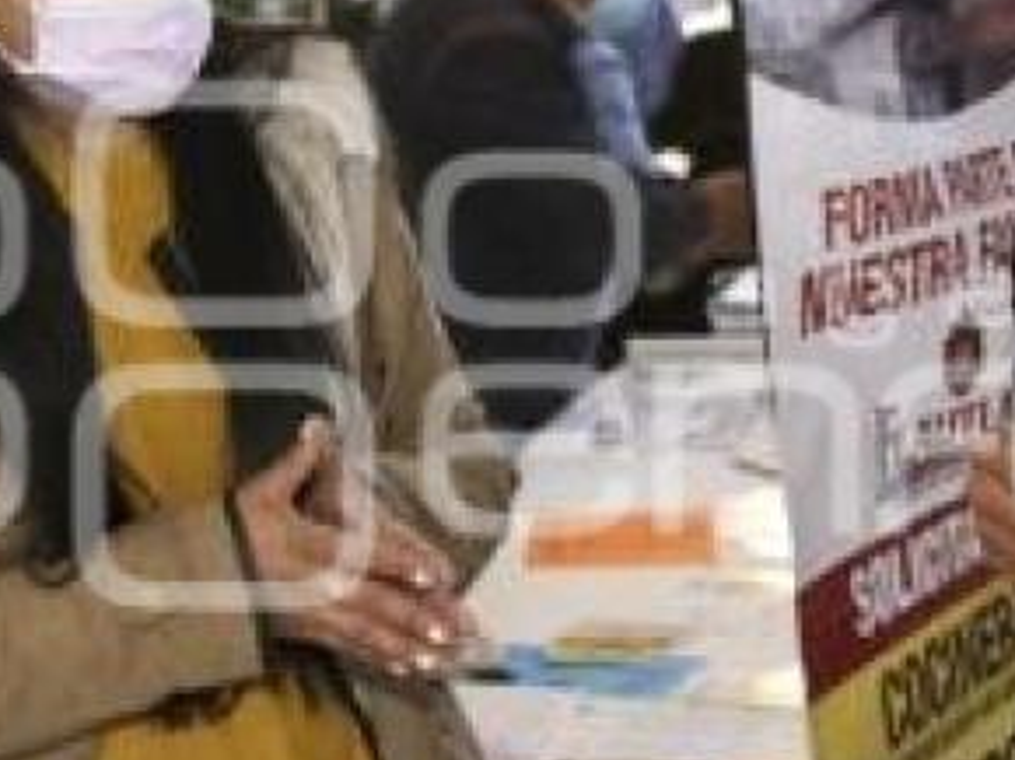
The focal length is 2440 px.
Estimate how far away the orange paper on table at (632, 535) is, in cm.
287.7
